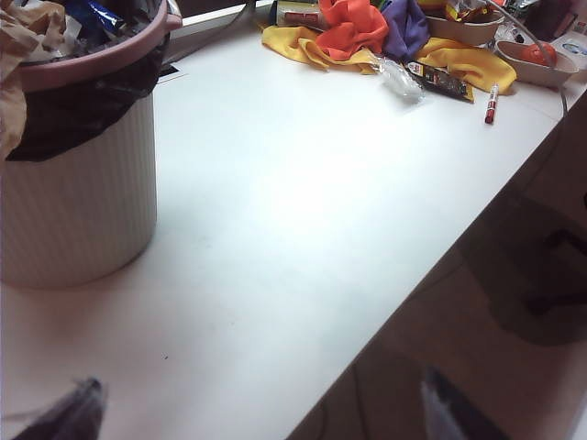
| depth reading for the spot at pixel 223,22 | 93.1 centimetres. |
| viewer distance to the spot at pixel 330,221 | 56.8 centimetres. |
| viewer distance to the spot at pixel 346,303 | 48.2 centimetres. |
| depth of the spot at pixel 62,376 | 38.1 centimetres. |
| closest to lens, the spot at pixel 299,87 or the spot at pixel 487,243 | The spot at pixel 299,87. |
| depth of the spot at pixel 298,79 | 81.9 centimetres. |
